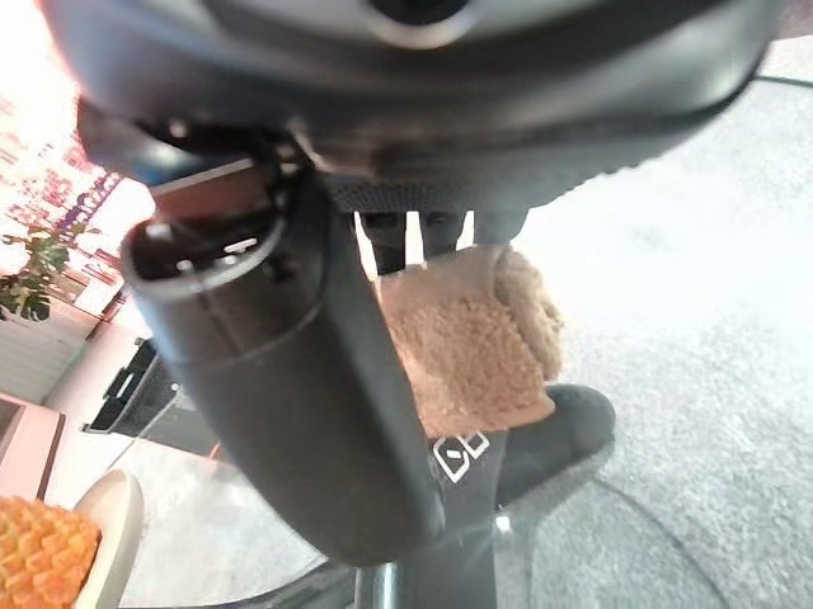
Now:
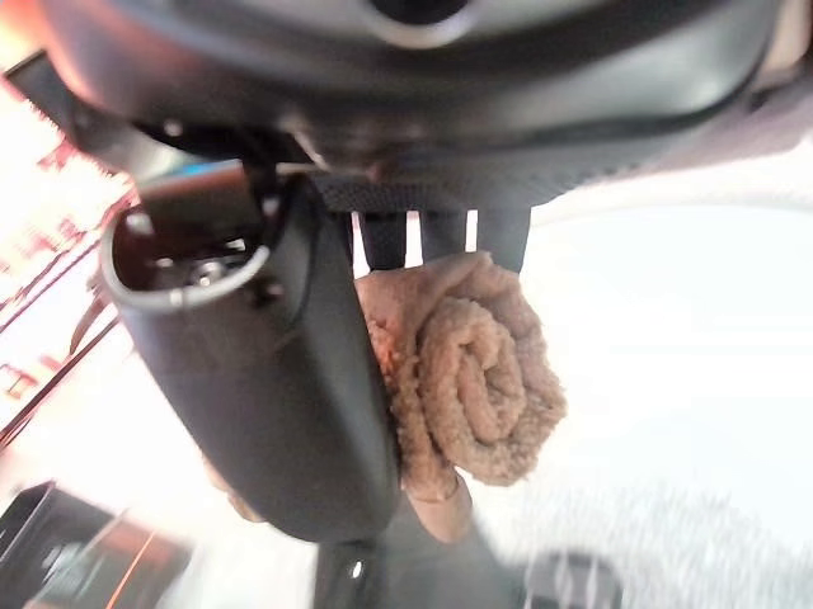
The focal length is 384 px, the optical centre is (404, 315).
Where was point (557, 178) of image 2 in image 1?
on the gripper
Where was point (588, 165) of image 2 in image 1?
on the gripper
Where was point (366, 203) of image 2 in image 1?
on the gripper
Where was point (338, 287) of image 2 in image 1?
on the gripper
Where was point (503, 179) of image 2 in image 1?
on the gripper
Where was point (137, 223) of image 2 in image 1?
on the gripper
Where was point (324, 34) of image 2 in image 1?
on the gripper
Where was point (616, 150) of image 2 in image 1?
on the gripper
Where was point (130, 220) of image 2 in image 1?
on the gripper
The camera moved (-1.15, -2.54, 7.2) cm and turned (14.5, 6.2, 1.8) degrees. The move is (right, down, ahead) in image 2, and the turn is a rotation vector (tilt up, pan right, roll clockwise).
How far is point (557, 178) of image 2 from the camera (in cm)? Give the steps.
Match in image 1: it moves with the camera, so can't triangulate
Depth ≈ 6.3 cm
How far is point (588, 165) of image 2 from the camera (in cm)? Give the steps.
Match in image 1: it moves with the camera, so can't triangulate
Depth ≈ 6.0 cm
